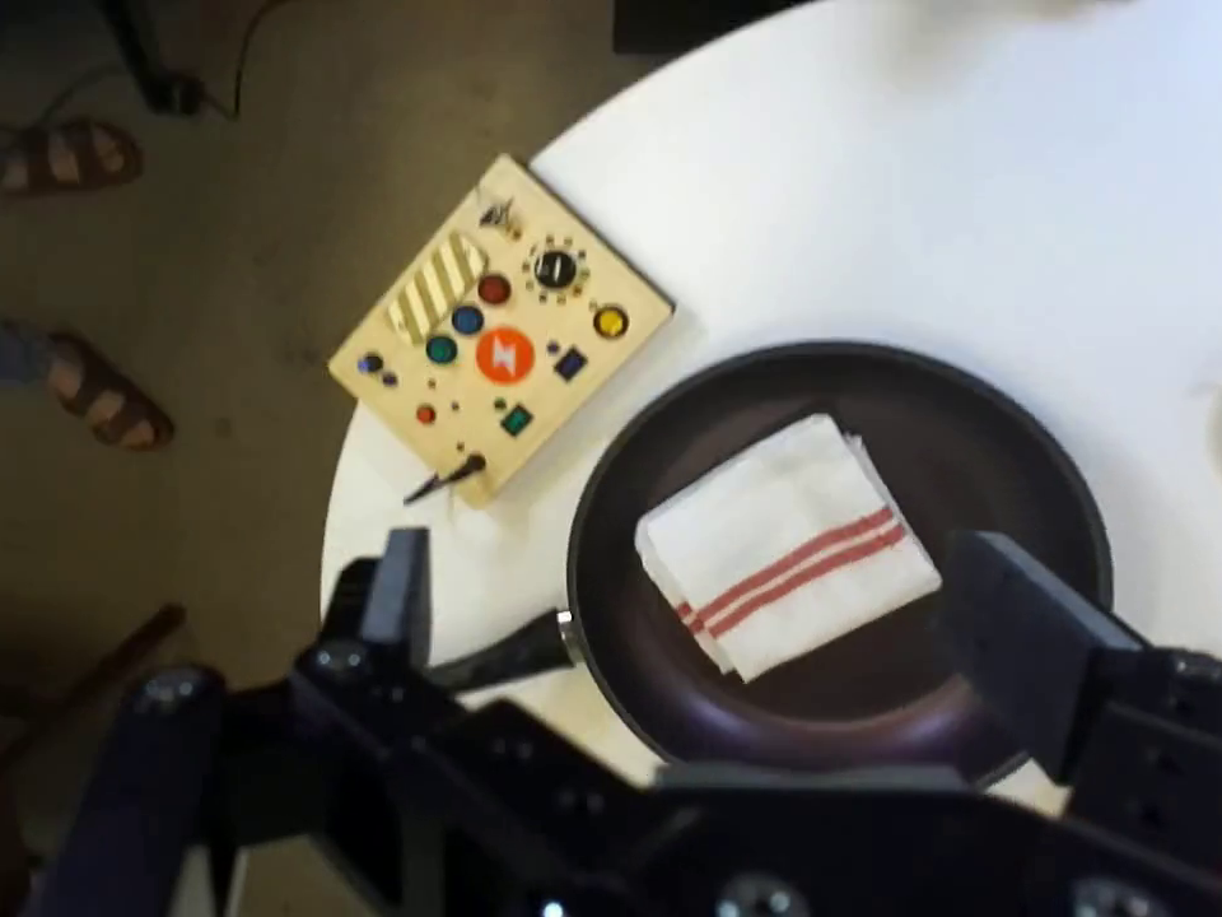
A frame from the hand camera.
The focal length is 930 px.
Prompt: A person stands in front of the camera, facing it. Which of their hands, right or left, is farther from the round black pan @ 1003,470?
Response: right

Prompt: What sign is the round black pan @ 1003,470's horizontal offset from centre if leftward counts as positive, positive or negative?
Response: negative

